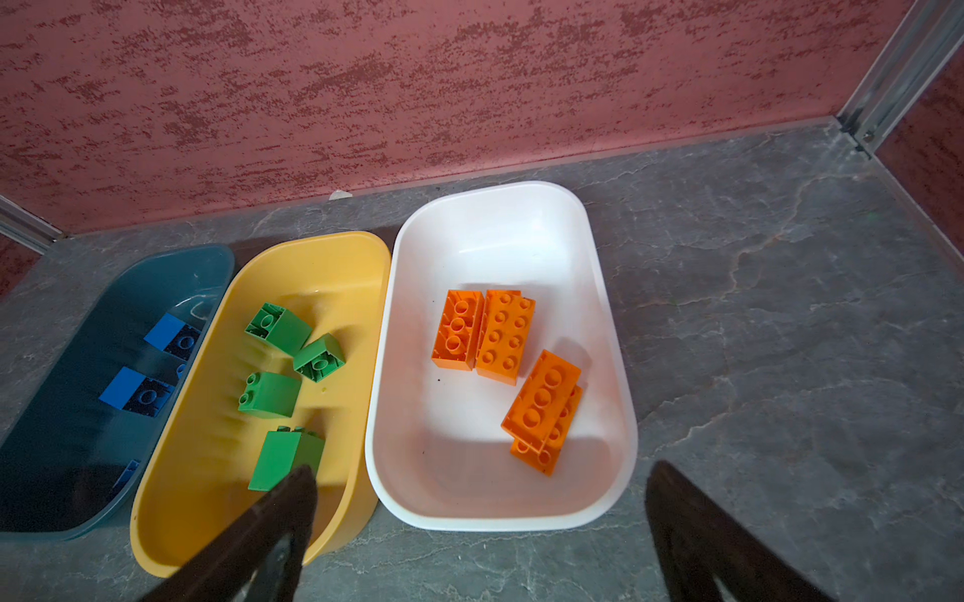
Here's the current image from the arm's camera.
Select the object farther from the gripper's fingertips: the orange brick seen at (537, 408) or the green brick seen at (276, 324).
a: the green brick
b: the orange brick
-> a
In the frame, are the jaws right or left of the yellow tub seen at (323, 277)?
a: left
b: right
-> b
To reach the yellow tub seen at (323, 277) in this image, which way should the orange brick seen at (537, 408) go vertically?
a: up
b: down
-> a
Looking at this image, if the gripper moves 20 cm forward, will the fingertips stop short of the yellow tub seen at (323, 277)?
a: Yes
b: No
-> a
